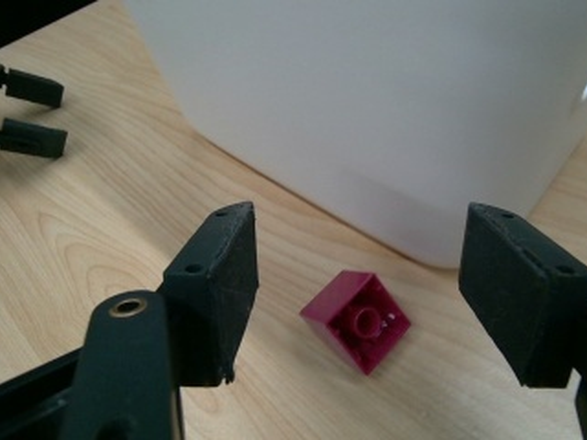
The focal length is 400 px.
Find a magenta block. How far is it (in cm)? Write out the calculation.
Position in the image: (353, 316)
Endpoints: (326, 285), (390, 349)
Size in the image = √((390 - 326)² + (349 - 285)²) = 91 px
True size ≈ 4.0 cm
Depth = focal length × true size / size in the image = 400 × 4.0 / 91 = 17.6 cm
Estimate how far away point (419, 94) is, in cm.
12.2
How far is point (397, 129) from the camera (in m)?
0.14
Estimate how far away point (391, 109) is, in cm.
13.3
